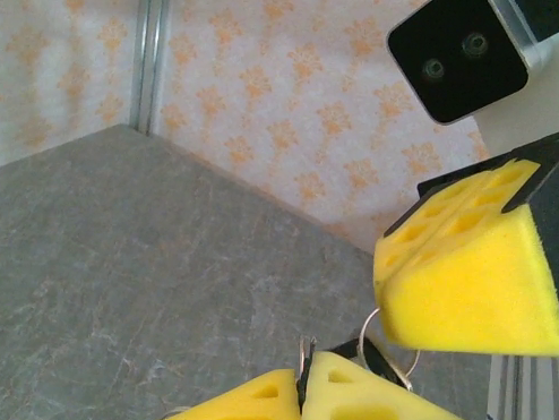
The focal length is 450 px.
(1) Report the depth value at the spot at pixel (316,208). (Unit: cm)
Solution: 75.5 cm
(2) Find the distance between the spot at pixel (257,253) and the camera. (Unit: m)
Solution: 0.621 m
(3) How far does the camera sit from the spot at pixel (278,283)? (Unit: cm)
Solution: 58.3 cm
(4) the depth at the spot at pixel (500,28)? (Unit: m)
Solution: 0.137 m
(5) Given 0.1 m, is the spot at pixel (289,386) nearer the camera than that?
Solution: yep
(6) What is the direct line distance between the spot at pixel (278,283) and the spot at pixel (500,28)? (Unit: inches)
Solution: 18.8 in
